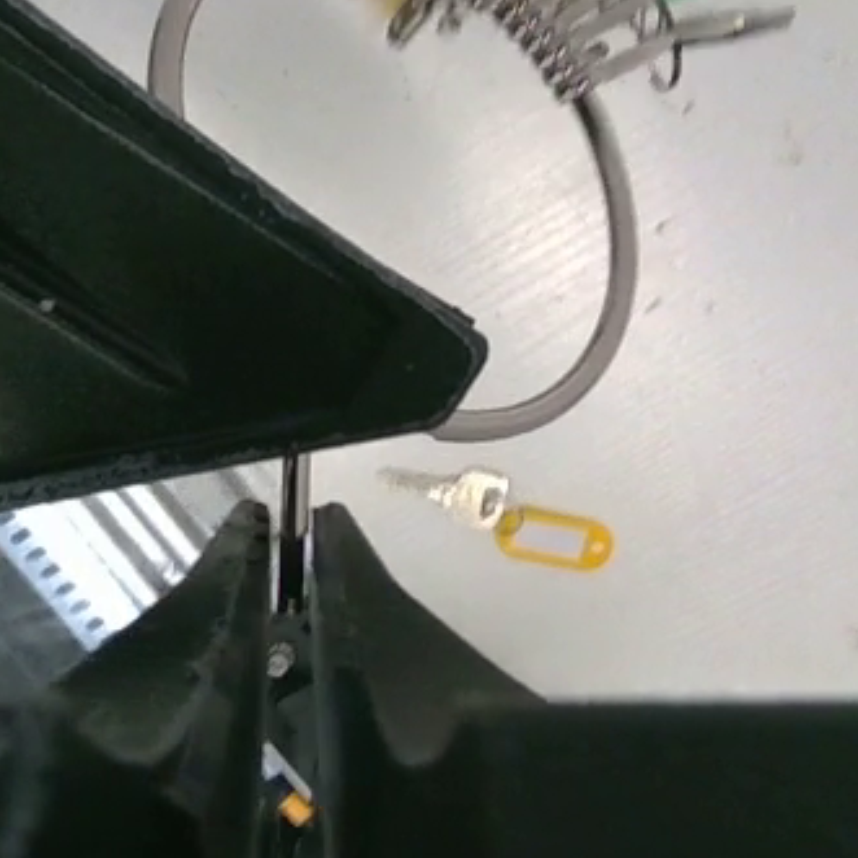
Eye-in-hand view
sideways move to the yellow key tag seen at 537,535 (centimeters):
9.9 right
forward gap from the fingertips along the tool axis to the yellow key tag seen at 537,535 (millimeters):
141
